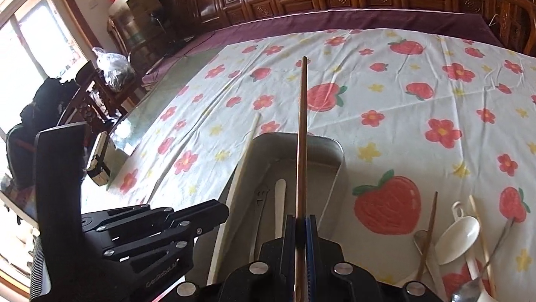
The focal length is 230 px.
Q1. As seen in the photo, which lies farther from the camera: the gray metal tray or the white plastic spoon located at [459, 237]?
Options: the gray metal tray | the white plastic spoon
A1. the gray metal tray

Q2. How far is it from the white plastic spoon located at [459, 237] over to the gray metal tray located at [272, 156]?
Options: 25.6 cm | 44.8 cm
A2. 25.6 cm

